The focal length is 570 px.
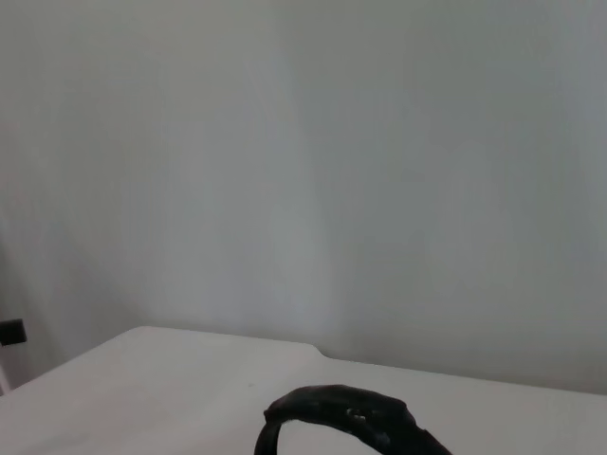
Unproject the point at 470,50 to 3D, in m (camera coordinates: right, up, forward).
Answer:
(0.126, 0.139, 0.452)

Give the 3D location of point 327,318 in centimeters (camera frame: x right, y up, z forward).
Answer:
(2.0, -10.4, 66.0)

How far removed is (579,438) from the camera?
1.289 ft

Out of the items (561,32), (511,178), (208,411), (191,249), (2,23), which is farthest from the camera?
(2,23)

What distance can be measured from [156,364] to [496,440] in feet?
1.499

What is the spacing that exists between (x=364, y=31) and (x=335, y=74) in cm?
5.1

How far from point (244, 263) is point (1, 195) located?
0.661m

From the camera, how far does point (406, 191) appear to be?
534 mm

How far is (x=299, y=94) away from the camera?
0.575 meters

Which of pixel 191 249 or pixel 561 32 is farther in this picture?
pixel 191 249

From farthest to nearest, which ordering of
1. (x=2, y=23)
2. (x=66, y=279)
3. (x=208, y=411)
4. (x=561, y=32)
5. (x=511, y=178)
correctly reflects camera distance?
(x=66, y=279) > (x=2, y=23) > (x=208, y=411) > (x=511, y=178) > (x=561, y=32)

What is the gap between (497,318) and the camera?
0.519m

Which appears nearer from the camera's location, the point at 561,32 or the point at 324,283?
the point at 561,32

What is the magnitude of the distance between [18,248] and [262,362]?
0.754m

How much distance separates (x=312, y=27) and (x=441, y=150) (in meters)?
0.168

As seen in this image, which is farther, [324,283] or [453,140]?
[324,283]

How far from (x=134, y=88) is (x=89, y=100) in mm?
110

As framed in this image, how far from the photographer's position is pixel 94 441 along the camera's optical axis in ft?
1.880

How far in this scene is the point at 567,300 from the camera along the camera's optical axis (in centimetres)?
47.1

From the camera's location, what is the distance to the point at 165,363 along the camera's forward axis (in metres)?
0.727

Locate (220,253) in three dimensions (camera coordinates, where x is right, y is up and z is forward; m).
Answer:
(-0.117, -0.032, 0.750)

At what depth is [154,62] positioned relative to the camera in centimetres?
70.1

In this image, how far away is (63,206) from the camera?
3.211 feet
